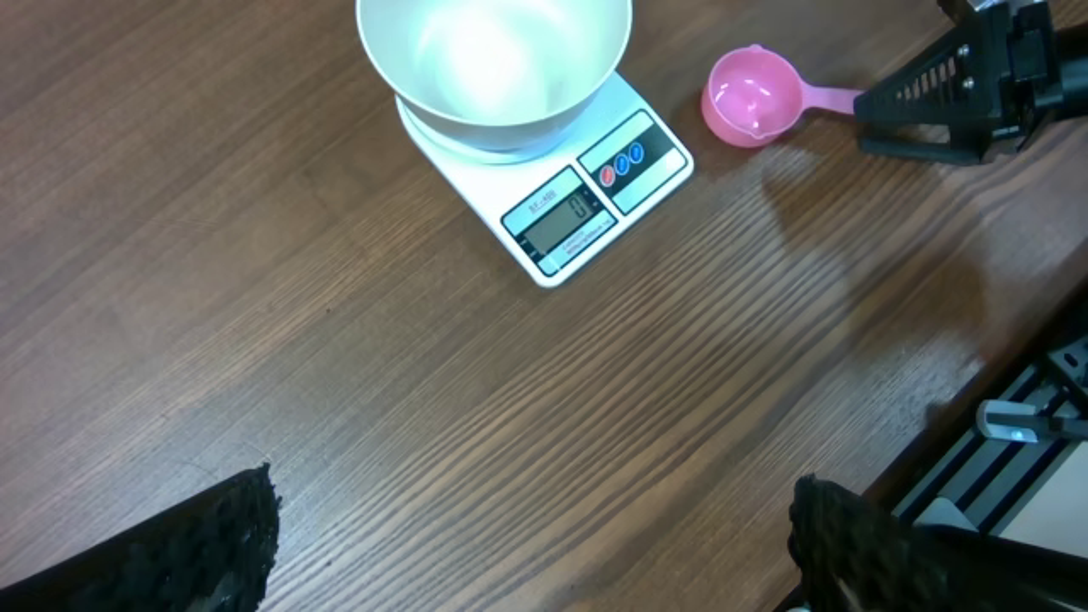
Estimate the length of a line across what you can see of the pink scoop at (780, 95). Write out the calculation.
Real size ≈ 6.4 cm
Edges: (759, 145), (793, 69)
Apparent size = √((793 − 759)² + (145 − 69)²) = 83 px
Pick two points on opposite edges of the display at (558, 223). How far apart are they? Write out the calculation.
Real size ≈ 5.1 cm
Edges: (532, 245), (586, 201)
Apparent size = √((586 − 532)² + (245 − 201)²) = 70 px
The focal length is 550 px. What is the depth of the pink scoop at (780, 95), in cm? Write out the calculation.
Distance = focal length × real size / apparent size = 550 × 6.4 / 83 = 42.4 cm
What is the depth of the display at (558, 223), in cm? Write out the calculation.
Distance = focal length × real size / apparent size = 550 × 5.1 / 70 = 40.1 cm
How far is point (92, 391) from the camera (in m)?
0.37
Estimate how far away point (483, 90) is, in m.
0.39
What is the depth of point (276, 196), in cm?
40.8
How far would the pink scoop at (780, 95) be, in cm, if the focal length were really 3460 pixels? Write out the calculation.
Distance = focal length × real size / apparent size = 3460 × 6.4 / 83 = 266.8 cm
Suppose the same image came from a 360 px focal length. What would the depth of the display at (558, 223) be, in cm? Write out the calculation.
Distance = focal length × real size / apparent size = 360 × 5.1 / 70 = 26.2 cm
